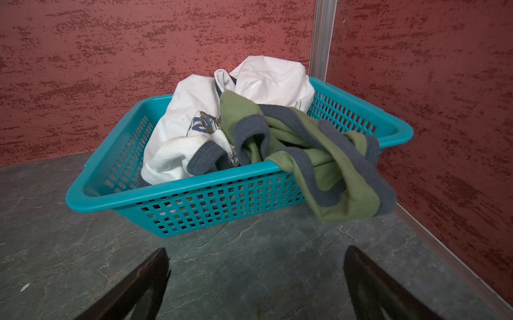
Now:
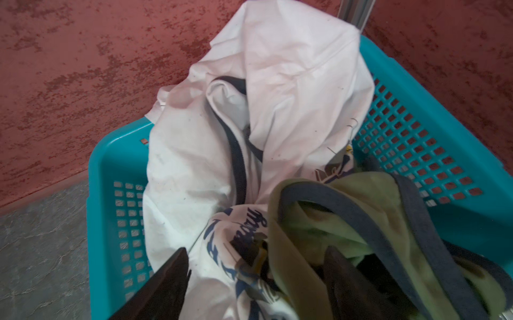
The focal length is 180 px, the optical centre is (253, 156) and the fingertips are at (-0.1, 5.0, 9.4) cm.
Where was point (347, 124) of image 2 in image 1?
[295, 101]
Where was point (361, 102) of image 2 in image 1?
[305, 95]
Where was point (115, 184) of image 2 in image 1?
[144, 117]
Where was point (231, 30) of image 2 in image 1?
[238, 68]
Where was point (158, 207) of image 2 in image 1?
[165, 125]
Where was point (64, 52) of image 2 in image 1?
[152, 59]
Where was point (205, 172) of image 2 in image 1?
[201, 107]
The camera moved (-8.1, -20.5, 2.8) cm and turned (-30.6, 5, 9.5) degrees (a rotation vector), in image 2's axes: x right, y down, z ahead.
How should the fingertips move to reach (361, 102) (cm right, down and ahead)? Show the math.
Same point in image 1: (305, 95)
Lens distortion: small
Corrected for the turn = (305, 95) rotated by (30.6, -5, -9.5) degrees = (282, -61)
Parallax in y = -61 - 102 = -163 px
Pixels from centre = -61 - 156 = -217 px
Depth = (focal length * move down - pixels from centre * move ahead) / parallax = (180 * (-20.5) - (-217) * 2.8) / (-163) = (-3690 - (-607.6)) / (-163) = -3082.4 / (-163) = 18.9 cm
Right of the camera: about 11.3 cm
Down from the camera: about -5.3 cm
From the fingertips = (right, down, depth) - fingertips = (11.3, -5.3, 18.9) - (-0.1, 5.0, 9.4) = (11.4, -10.3, 9.5) cm
Would the fingertips close on that exact spot? no
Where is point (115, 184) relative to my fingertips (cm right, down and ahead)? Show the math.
Same point in image 1: (144, 117)
Lens distortion: small
Corrected for the turn = (144, 117) rotated by (30.6, -5, -9.5) degrees = (66, 13)
Parallax in y = 13 - 184 = -171 px
Pixels from centre = 13 - 156 = -143 px
Depth = (focal length * move down - pixels from centre * move ahead) / parallax = (180 * (-20.5) - (-143) * 2.8) / (-171) = (-3690 - (-400.4)) / (-171) = -3289.6 / (-171) = 19.2 cm
Right of the camera: about -14.7 cm
Down from the camera: about 2.8 cm
From the fingertips = (right, down, depth) - fingertips = (-14.7, 2.8, 19.2) - (-0.1, 5.0, 9.4) = (-14.6, -2.2, 9.8) cm
Would the fingertips close on that exact spot? no
